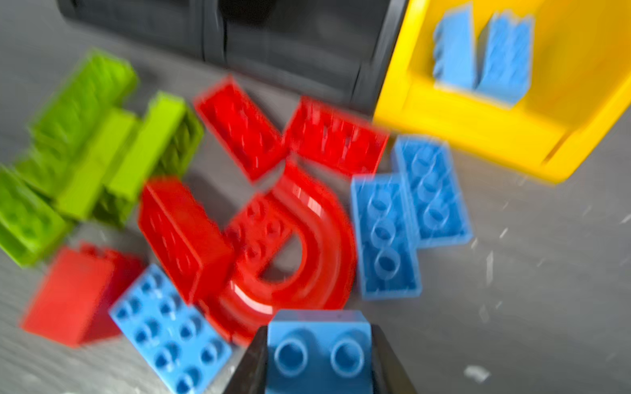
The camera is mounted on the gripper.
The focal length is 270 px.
The actual distance between pixel (278, 37) and pixel (220, 210) is close to 0.112 m.
Along the camera's viewing axis, pixel (604, 308) is 0.164 m out.
The camera is separated from pixel (278, 37) by 0.167 m.
Of pixel (294, 341) and pixel (528, 330), the one nearer the lens is pixel (294, 341).
Pixel (371, 188) has a depth from the camera of 0.167 m.
